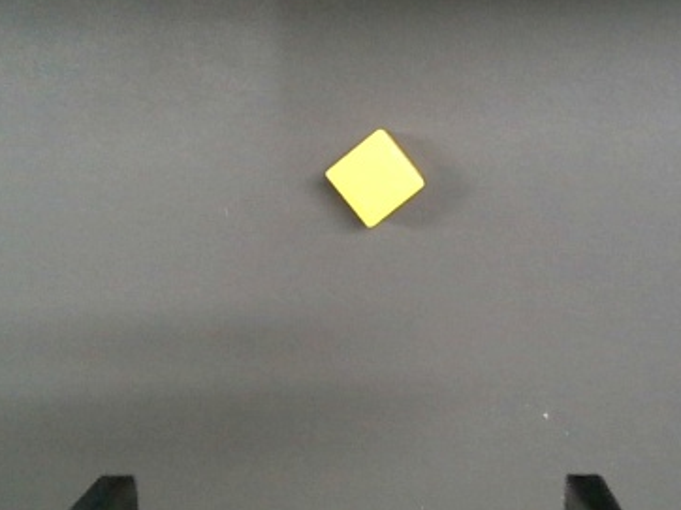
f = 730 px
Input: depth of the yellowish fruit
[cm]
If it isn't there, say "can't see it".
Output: can't see it
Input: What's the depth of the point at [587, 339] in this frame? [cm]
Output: 55.8 centimeters.
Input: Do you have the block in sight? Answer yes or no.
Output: Yes.
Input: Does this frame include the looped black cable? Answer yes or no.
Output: No.
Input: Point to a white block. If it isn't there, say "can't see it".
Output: can't see it
